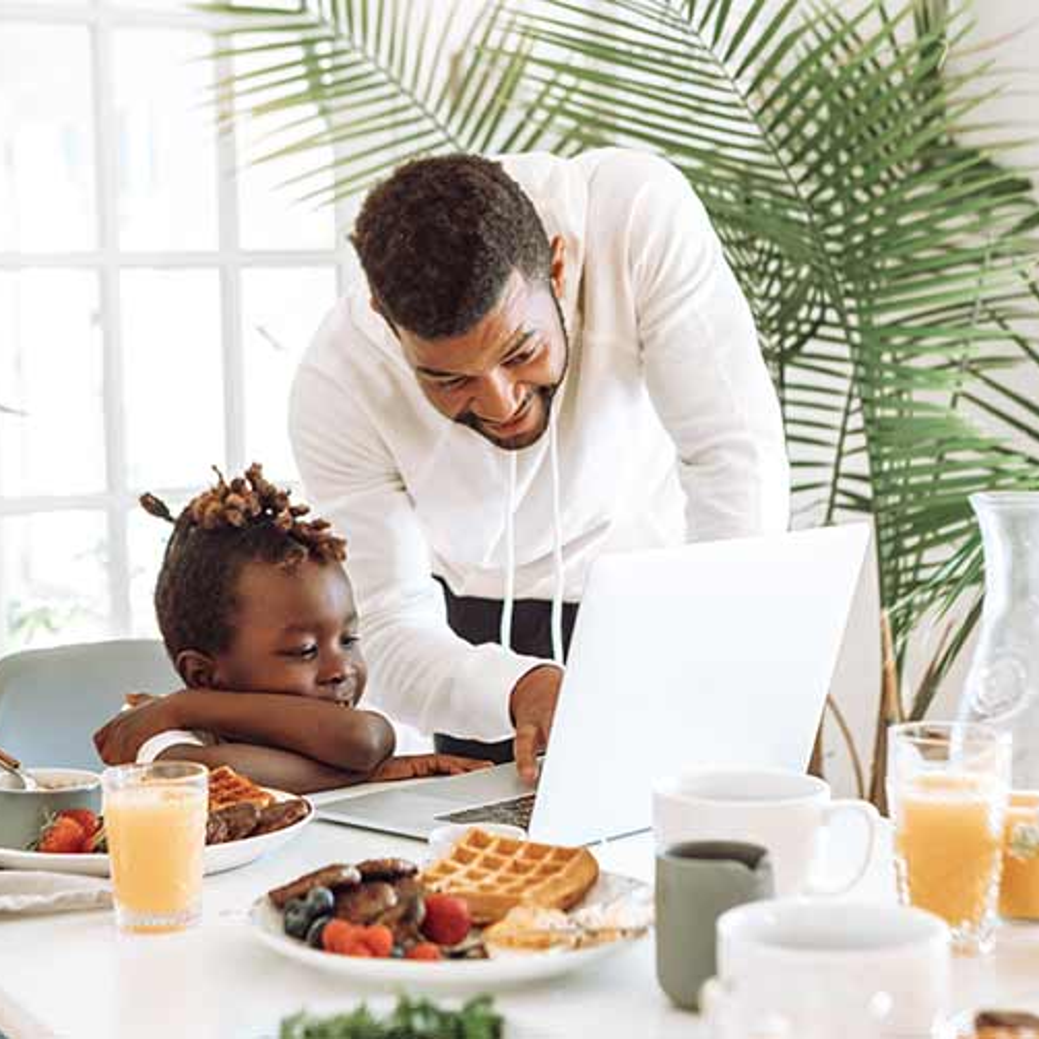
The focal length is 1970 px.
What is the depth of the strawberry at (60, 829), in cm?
144.3
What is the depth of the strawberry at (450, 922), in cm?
118.6
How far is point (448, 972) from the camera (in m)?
1.193
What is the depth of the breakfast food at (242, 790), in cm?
159.1
